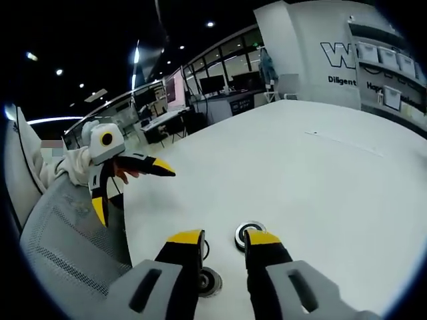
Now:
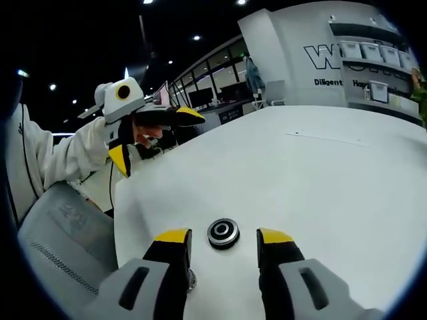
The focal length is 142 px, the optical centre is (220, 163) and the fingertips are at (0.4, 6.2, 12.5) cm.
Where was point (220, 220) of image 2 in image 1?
[247, 222]
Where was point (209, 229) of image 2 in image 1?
[237, 231]
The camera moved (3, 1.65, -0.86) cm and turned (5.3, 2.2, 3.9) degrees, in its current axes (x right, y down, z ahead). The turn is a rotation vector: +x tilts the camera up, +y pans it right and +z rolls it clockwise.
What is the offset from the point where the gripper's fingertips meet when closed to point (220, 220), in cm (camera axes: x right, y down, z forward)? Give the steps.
Same point in image 1: (247, 222)
Lens distortion: too large to triangulate
Depth ≈ 18.5 cm
Right of the camera ≈ 0.1 cm
Down from the camera ≈ 7.9 cm
From the fingertips = (right, down, depth) - fingertips = (0.1, 7.9, 18.5) - (0.4, 6.2, 12.5) = (-0.3, 1.7, 6.0) cm
Between the fingers? no
